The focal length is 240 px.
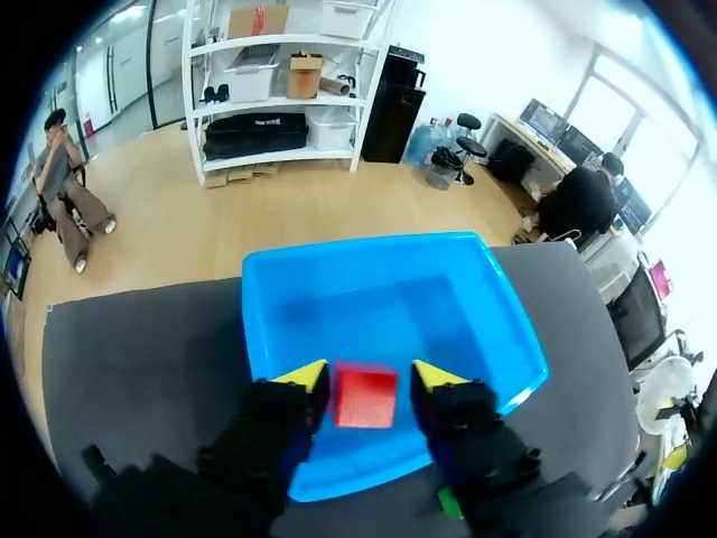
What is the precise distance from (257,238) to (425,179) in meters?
1.368

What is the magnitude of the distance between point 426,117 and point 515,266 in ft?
6.229

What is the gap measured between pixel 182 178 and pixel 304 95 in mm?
1120

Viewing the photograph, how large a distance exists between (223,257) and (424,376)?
47.71 inches

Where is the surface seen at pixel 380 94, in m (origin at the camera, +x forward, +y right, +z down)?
(1.283, 0.076, -1.238)

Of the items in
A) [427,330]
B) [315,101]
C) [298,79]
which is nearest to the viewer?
[427,330]

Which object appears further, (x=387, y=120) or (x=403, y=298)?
(x=387, y=120)

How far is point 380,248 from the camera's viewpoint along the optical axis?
191mm

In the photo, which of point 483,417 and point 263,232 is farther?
point 263,232

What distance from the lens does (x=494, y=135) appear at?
76.92 inches

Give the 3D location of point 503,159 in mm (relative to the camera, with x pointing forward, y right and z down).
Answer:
(2017, 1440, -1228)

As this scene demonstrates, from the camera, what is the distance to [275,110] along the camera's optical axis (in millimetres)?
1302

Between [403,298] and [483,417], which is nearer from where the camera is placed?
[483,417]

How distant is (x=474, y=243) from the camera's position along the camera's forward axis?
0.226 m

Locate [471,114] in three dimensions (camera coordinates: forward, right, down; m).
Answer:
(1.715, 0.968, -1.515)

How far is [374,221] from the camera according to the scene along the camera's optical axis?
138.0 cm

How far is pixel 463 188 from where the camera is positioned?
74.09 inches

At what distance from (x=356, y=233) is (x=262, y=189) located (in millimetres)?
685

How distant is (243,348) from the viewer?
185 millimetres

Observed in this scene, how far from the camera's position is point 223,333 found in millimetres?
186

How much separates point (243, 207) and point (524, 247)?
4.536 feet

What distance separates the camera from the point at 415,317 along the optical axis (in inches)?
9.34

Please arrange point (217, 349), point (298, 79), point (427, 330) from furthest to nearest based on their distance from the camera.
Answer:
point (298, 79) > point (427, 330) > point (217, 349)
